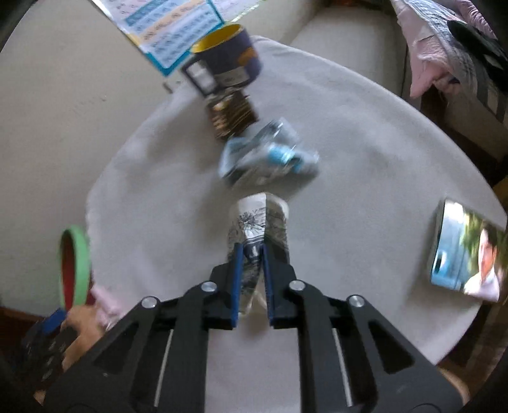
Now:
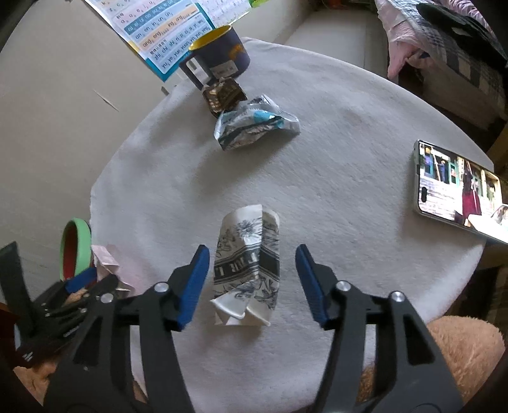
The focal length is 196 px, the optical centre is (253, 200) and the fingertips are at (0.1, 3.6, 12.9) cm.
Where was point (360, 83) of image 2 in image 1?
[387, 112]
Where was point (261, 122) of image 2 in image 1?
[277, 164]
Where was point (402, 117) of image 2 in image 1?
[429, 162]
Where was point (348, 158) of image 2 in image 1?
[369, 212]
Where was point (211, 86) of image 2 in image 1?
[217, 97]
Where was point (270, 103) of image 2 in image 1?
[286, 134]
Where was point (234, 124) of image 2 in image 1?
[245, 162]
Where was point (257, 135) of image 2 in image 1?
[271, 176]
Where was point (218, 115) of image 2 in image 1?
[225, 140]
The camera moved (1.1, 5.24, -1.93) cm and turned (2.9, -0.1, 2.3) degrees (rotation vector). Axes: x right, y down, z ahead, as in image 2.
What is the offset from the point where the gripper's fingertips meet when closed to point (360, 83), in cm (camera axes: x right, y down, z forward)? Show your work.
Match in image 1: (387, 112)
Lens distortion: too large to triangulate
Depth: about 18.7 cm
Right of the camera: about 13.6 cm
Down from the camera: about -14.8 cm
From the fingertips = (right, down, depth) - fingertips = (13.6, -14.8, 18.7) - (0.1, 3.6, 12.9) = (13.5, -18.4, 5.8) cm
If I closed now, would that point be between the fingertips? no
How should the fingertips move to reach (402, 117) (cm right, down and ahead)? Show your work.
Match in image 1: (429, 162)
Lens distortion: too large to triangulate
Depth: about 15.1 cm
Right of the camera: about 16.1 cm
Down from the camera: about -9.0 cm
From the fingertips = (right, down, depth) - fingertips = (16.1, -9.0, 15.1) - (0.1, 3.6, 12.9) = (16.0, -12.6, 2.2) cm
If I closed now, would that point be between the fingertips? no
